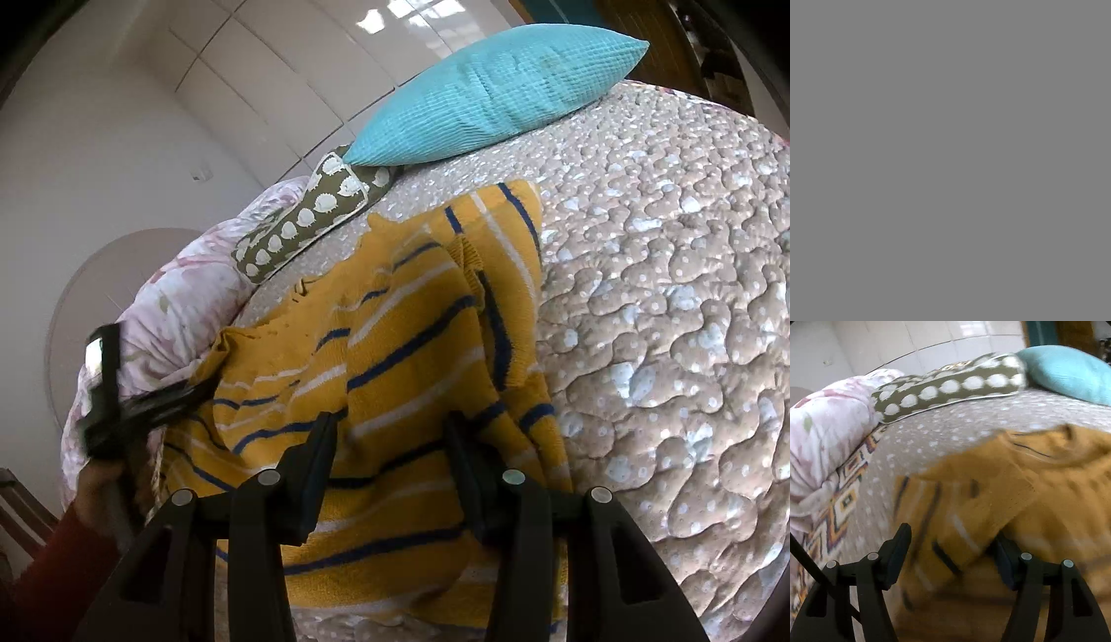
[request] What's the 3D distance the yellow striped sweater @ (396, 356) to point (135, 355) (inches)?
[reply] Roughly 24.5 inches in a straight line.
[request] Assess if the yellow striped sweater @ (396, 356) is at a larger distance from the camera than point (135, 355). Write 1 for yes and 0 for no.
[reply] 0
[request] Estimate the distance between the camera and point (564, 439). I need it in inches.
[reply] It's about 3.6 inches away.
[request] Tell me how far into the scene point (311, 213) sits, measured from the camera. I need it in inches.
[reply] Roughly 18.4 inches from the viewpoint.
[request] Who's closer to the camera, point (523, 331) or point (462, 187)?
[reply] Point (523, 331).
